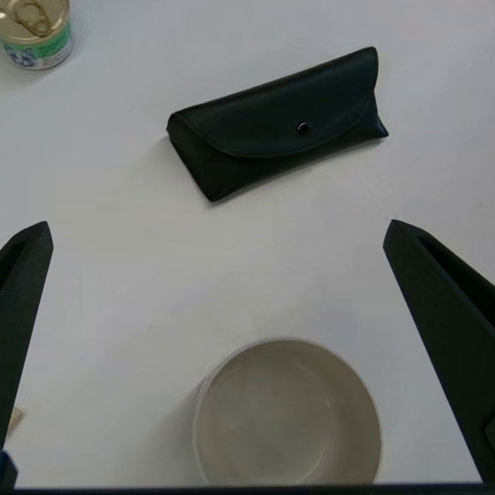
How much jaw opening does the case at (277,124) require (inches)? 2.6 inches
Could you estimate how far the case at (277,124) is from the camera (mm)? Roughly 328 millimeters from the viewpoint.
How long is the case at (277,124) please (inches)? 6.3 inches end to end.
